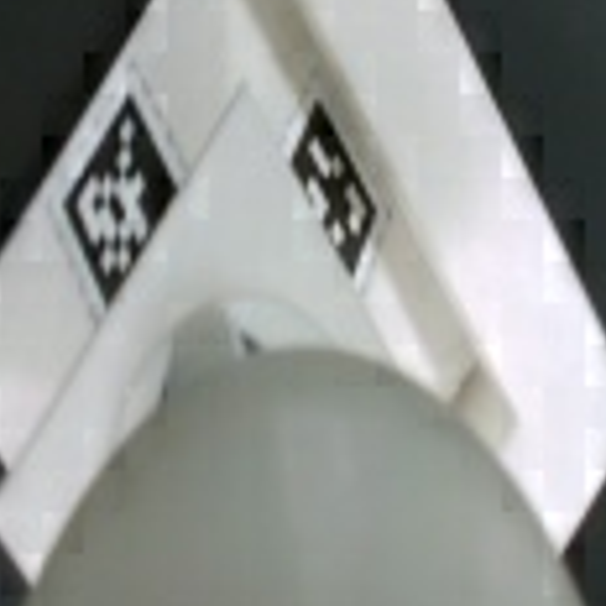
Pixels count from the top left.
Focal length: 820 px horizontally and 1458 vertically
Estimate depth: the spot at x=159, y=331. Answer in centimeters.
about 13.0 centimetres
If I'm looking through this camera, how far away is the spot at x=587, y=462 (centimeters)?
about 18.3 centimetres
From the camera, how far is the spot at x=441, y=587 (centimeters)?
about 7.4 centimetres
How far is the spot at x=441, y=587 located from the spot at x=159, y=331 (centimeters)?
about 6.7 centimetres
